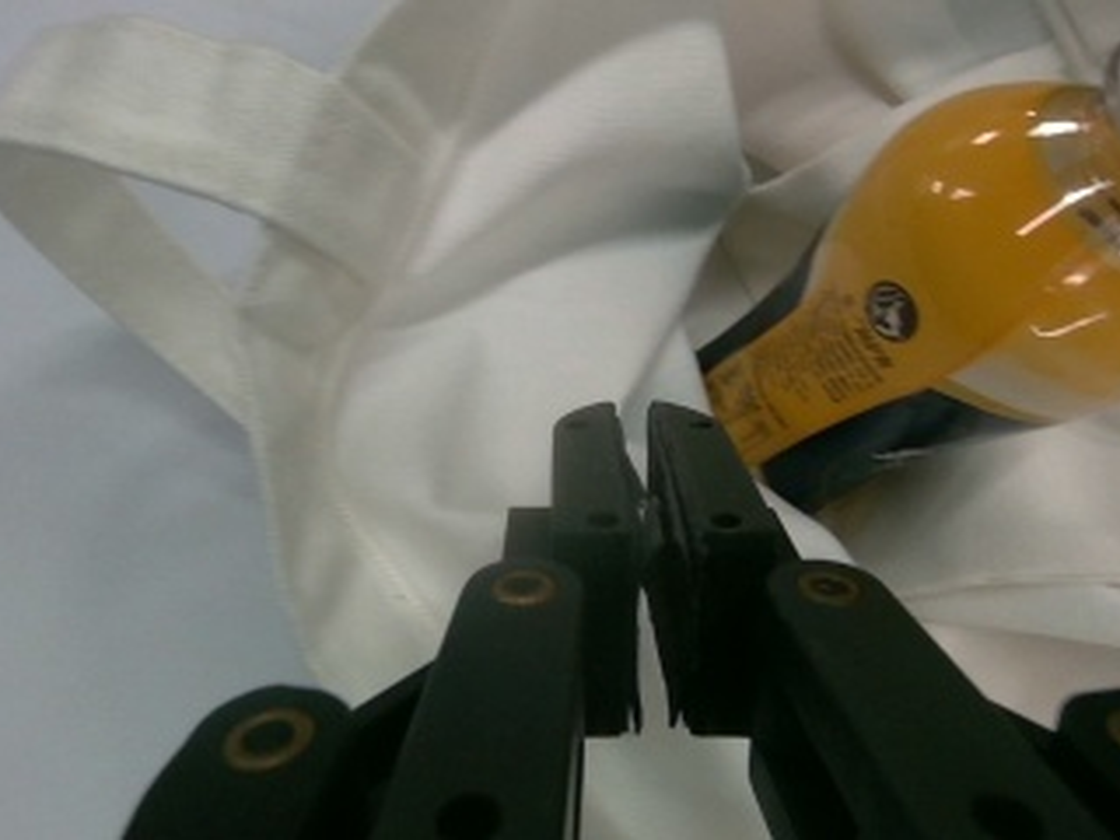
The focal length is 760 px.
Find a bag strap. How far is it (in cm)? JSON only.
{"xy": [50, 138], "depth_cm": 9.6}
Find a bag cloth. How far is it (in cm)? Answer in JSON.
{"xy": [491, 183], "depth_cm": 16.4}
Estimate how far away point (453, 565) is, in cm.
16.2
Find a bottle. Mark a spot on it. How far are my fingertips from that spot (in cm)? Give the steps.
Where the fingertips would meet: pixel (625, 470), depth ≈ 11.4 cm
Bottle: pixel (985, 306), depth ≈ 11.4 cm
Forward = object depth − fingertip depth = 11.4 − 11.4 = 0.0 cm
Right of the fingertips ≈ 5.4 cm
Down from the fingertips ≈ -2.5 cm
Total distance = √(forward² + right² + down²) = √(0.0² + 5.4² + (-2.5)²) = 6.0 cm
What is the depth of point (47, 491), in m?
0.186
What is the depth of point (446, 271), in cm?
17.0
